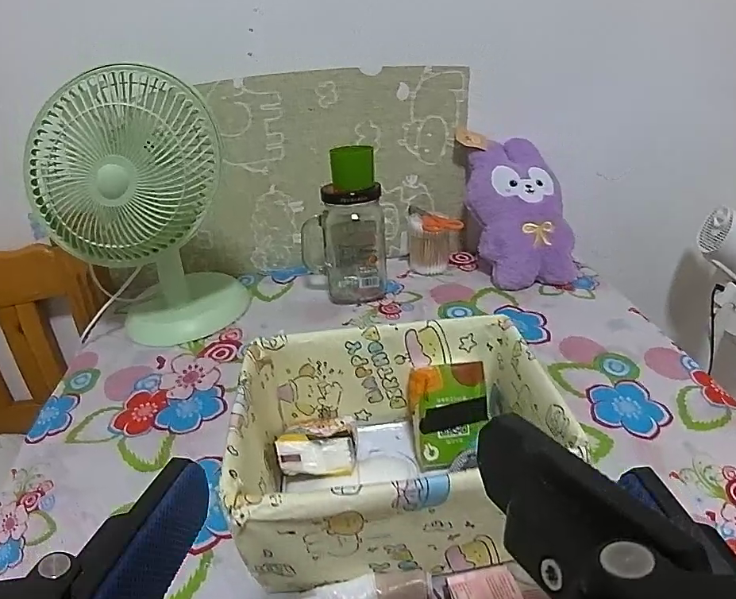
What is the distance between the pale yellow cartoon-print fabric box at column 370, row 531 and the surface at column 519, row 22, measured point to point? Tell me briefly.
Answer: Estimated: 27.0 inches.
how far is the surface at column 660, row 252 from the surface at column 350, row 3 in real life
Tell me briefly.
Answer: Best guess: 27.6 inches.
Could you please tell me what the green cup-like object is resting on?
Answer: The green cup-like object is resting on the dark lid of the clear glass jar with a handle.
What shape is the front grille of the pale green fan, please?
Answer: The front grille of the pale green fan is round.
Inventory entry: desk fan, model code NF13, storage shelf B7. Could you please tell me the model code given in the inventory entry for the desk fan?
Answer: The model code given for the desk fan is NF13.
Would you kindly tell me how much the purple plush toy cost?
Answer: I'm sorry, but the photo doesn't show how much the purple plush toy cost, so I can't tell.
